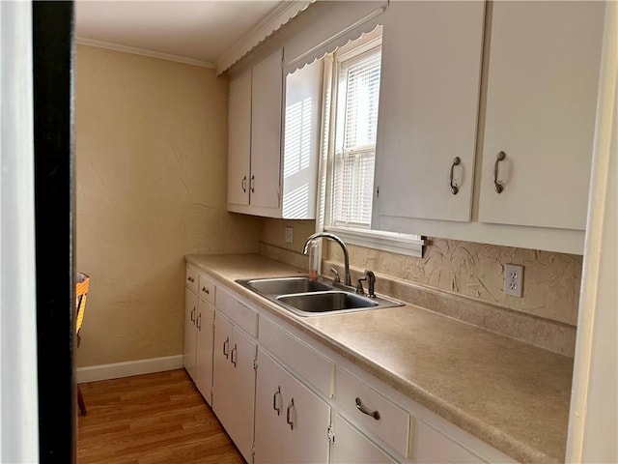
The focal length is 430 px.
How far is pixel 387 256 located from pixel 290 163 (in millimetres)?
853

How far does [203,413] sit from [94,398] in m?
0.79

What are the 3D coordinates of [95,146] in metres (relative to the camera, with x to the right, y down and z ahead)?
(-1.53, -0.61, 3.11)

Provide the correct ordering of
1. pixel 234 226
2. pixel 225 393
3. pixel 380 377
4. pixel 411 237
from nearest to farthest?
pixel 380 377, pixel 411 237, pixel 225 393, pixel 234 226

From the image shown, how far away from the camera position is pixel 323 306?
7.48 ft

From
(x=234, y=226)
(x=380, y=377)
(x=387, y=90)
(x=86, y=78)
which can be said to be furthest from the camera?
(x=234, y=226)

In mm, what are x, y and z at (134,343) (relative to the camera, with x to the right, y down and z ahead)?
(-1346, 861, 3359)

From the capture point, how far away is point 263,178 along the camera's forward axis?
9.44 ft

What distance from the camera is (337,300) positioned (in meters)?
2.25

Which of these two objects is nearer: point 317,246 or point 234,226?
point 317,246

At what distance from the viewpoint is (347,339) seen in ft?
4.77

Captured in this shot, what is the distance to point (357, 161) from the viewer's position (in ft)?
8.14

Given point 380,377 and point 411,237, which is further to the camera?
point 411,237

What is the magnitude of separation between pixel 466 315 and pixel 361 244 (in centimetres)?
79

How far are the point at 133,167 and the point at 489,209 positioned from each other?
8.90 ft

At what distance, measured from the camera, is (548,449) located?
851 millimetres

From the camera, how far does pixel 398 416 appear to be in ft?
3.90

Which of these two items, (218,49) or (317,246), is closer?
(317,246)

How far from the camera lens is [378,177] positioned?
1.71 m

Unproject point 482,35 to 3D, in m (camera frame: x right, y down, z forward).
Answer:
(0.51, -0.58, 1.28)

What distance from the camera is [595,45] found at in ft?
3.28

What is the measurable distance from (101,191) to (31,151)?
315 centimetres

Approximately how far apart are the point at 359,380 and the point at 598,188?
3.07 ft
